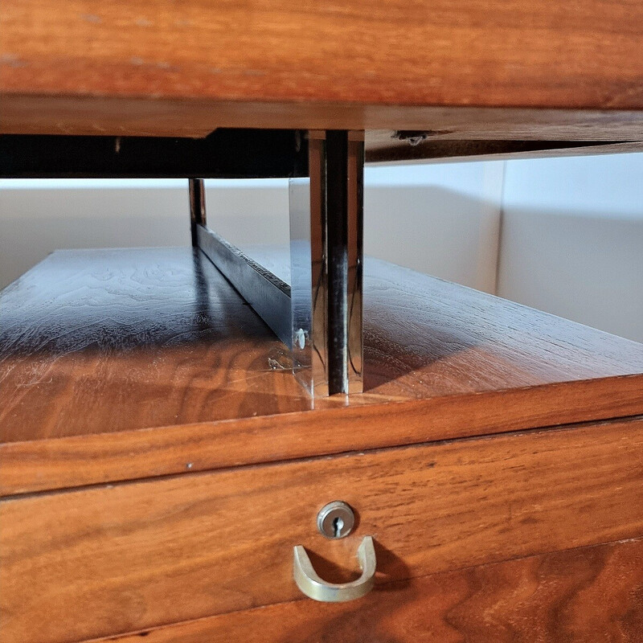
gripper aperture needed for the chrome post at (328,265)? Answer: 0.036 m
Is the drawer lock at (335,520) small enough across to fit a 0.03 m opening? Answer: yes
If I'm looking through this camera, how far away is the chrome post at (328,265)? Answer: 0.496 m
